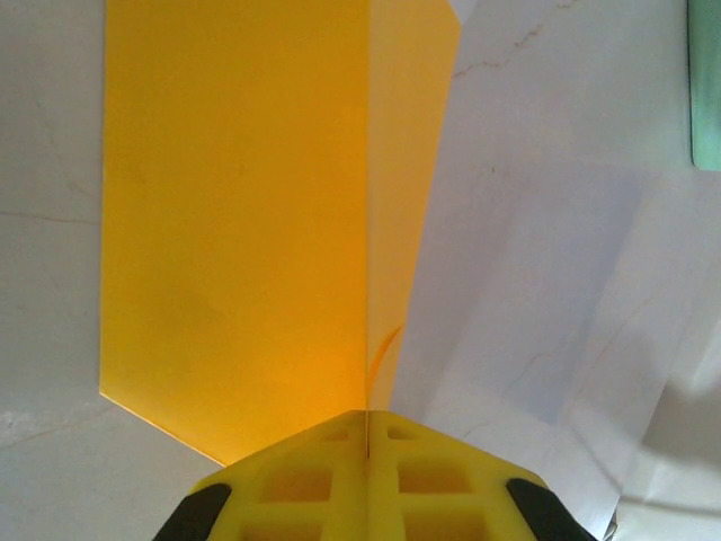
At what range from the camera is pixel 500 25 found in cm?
14.9

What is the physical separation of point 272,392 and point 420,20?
11.2cm

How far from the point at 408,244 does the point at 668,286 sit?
0.375m

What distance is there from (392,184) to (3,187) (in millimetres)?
93

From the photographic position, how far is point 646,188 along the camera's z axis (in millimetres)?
291

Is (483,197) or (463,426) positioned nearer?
(483,197)

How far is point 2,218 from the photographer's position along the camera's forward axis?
7.8cm

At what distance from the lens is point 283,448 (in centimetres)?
7.4

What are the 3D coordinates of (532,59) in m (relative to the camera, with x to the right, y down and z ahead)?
(0.065, -0.080, 0.166)

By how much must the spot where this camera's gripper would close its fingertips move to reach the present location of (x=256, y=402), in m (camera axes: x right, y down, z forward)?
(-0.030, 0.001, 0.027)

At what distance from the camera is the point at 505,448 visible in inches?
10.31

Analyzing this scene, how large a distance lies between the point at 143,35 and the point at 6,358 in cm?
6.7

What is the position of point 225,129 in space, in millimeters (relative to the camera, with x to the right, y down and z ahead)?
(-29, -31, 96)

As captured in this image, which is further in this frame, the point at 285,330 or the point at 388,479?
the point at 285,330

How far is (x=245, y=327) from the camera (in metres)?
0.112

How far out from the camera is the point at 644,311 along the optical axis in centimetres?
37.9

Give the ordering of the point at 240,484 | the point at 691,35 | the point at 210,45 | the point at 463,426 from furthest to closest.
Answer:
the point at 691,35
the point at 463,426
the point at 210,45
the point at 240,484

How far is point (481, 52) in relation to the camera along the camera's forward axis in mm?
147

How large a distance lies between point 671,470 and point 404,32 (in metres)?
0.687

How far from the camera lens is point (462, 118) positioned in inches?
5.92

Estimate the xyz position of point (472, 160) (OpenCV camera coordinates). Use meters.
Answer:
(0.040, -0.040, 0.160)

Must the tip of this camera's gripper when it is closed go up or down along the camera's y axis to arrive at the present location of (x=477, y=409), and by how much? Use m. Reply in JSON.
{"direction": "down", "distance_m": 0.035}

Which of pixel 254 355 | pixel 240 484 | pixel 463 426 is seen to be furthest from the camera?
pixel 463 426

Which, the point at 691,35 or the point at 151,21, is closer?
the point at 151,21

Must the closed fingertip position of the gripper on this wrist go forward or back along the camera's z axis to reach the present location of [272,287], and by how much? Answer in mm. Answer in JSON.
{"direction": "forward", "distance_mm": 21}

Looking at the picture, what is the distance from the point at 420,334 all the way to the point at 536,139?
0.095m

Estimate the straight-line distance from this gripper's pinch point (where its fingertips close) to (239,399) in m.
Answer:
0.042
